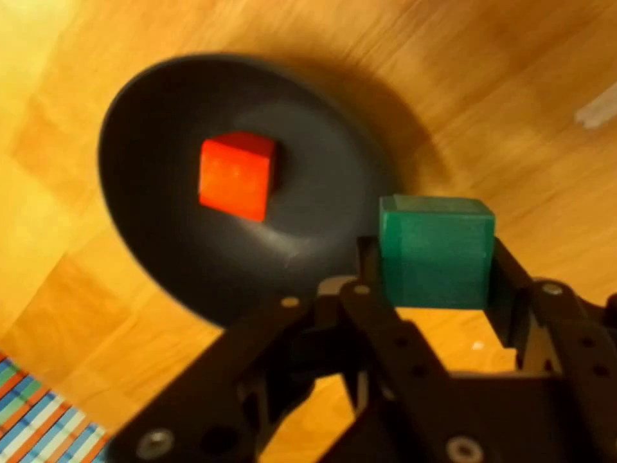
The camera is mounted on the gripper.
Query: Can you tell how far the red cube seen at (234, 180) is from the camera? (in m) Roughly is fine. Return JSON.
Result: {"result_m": 0.30}
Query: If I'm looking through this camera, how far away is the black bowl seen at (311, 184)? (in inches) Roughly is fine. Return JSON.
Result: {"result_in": 12}
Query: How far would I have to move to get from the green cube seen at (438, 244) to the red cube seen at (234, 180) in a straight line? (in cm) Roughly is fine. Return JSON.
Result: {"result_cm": 17}
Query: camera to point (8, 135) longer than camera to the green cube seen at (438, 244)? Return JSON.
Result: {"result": true}
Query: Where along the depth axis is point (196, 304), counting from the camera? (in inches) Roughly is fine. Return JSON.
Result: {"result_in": 12}
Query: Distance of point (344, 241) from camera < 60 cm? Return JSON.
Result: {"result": true}
